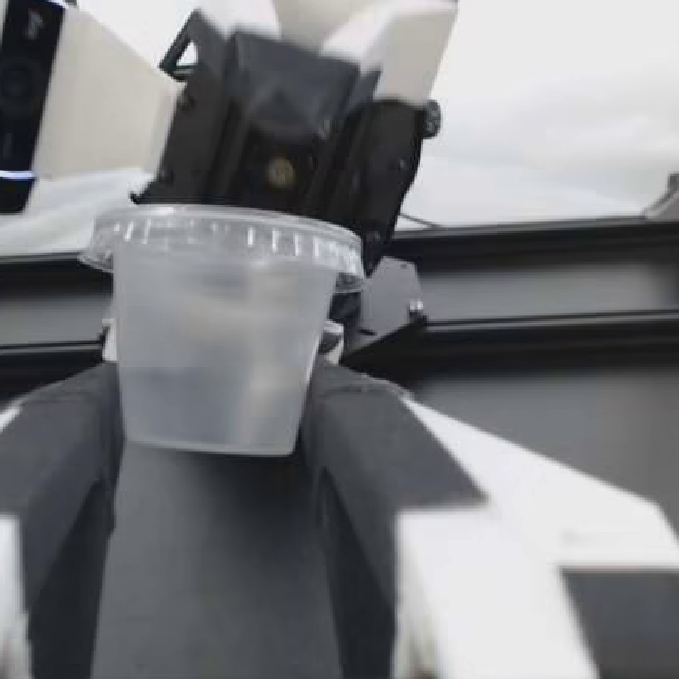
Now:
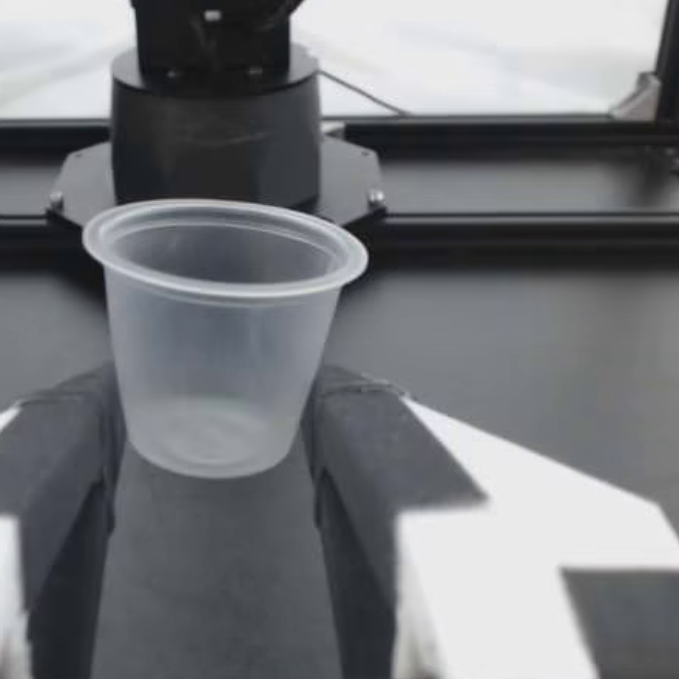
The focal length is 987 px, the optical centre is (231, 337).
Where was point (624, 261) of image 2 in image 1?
[668, 357]
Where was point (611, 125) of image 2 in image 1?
[646, 227]
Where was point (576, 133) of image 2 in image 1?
[611, 236]
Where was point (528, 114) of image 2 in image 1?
[563, 221]
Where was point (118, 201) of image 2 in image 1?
hidden
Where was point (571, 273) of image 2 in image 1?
[616, 371]
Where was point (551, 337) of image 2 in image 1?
[599, 434]
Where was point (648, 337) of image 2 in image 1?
out of view
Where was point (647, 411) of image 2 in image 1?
out of view
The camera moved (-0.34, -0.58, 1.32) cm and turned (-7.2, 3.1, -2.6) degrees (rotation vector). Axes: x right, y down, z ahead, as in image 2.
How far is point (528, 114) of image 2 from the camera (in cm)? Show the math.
Same point in image 1: (563, 221)
Lens distortion: small
Without the rotation = (563, 221) rotated by (7.2, -3.1, 2.6) degrees = (519, 110)
Shift in x = 519 - 528 = -9 px, too small to triangulate
Depth ≈ 70.9 cm
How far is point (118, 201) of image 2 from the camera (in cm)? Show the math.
Same point in image 1: hidden, so can't triangulate
Depth ≈ 57.7 cm
